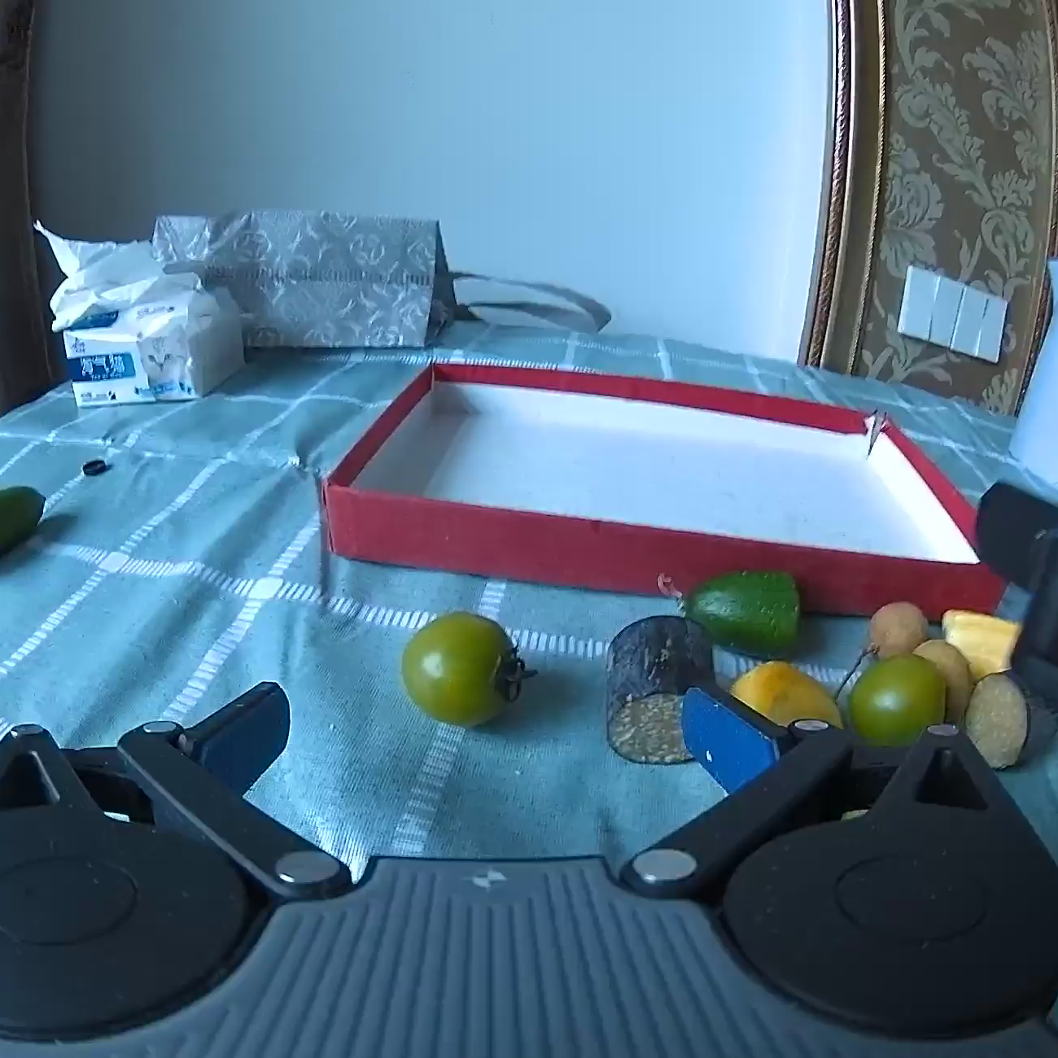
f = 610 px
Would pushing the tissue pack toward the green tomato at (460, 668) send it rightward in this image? Yes.
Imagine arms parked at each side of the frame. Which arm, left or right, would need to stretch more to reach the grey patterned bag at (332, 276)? Right.
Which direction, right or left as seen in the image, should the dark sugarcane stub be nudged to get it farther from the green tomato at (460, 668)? Right.
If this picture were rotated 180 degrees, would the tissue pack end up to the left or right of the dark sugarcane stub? Right.
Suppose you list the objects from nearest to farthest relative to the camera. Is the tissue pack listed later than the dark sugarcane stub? Yes.
